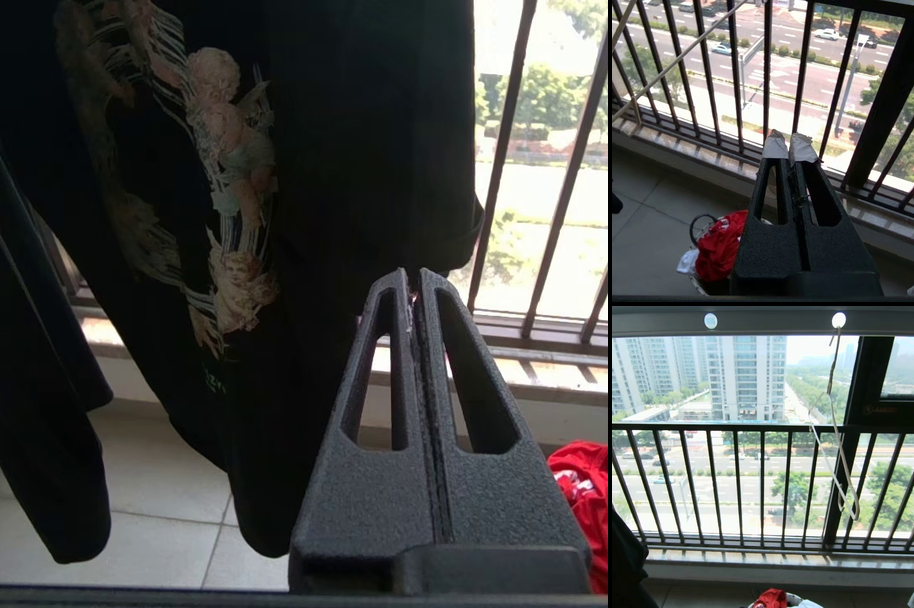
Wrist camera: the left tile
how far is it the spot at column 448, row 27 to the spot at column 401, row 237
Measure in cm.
Approx. 10.5 centimeters.
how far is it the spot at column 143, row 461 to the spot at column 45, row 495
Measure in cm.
Approx. 77.3 centimeters.
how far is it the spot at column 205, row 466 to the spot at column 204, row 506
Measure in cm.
Approx. 9.8 centimeters.
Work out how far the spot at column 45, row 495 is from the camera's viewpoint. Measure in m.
Approx. 0.566 meters.
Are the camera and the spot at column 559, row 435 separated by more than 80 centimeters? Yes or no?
Yes.
